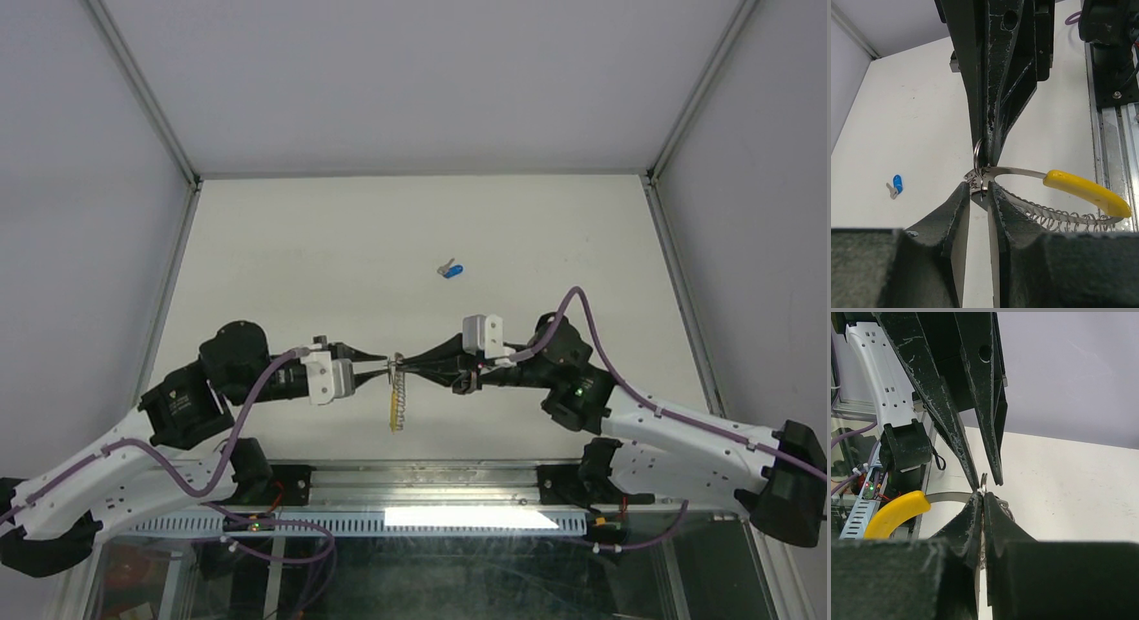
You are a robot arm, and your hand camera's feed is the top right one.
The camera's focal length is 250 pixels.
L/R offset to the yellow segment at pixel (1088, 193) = 2.5 inches to the right
